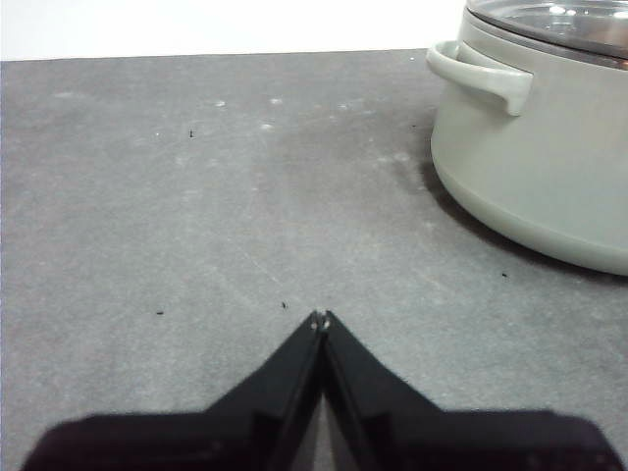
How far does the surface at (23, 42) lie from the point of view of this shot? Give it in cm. 63.3 cm
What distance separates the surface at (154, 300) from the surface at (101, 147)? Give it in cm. 22.7 cm
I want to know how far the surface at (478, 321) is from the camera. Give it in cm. 26.5 cm
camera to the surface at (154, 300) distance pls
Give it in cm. 27.0 cm
